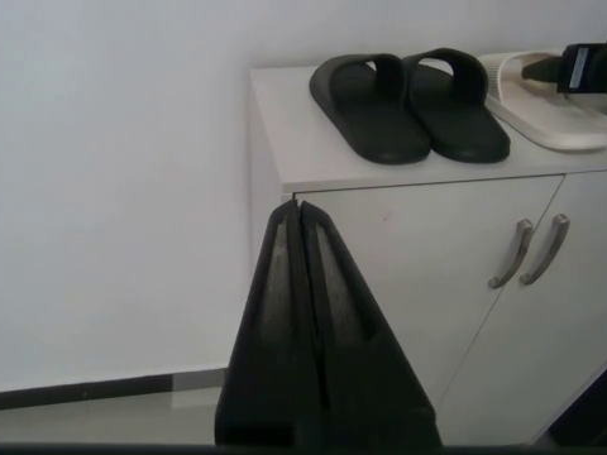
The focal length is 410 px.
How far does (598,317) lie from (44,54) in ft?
2.280

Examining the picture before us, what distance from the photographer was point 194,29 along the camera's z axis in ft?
1.489

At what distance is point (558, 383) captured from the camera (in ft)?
1.981

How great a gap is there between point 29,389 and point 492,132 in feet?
2.919

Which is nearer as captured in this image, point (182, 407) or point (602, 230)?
point (602, 230)

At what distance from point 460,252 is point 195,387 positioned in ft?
2.235

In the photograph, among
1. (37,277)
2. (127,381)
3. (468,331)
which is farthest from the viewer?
(127,381)

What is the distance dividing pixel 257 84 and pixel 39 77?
253 millimetres

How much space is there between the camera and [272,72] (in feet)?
1.523

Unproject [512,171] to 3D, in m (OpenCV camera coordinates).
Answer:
(0.156, -0.042, 0.325)

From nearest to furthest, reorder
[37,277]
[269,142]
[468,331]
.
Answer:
1. [269,142]
2. [468,331]
3. [37,277]

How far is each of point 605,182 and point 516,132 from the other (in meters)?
0.079

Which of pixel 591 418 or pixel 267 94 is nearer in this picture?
pixel 267 94

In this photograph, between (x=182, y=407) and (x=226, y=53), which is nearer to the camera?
(x=226, y=53)

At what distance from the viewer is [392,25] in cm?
50.4

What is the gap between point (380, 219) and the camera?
0.321 meters

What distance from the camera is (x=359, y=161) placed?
31.0 cm

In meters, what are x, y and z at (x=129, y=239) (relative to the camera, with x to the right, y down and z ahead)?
(-0.261, 0.018, 0.596)

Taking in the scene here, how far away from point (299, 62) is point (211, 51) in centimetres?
10.5

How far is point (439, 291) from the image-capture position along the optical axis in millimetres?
401

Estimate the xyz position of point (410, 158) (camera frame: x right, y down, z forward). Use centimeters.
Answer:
(7.7, -5.0, 30.9)

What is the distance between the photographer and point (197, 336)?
0.766 m

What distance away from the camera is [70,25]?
1.387 feet
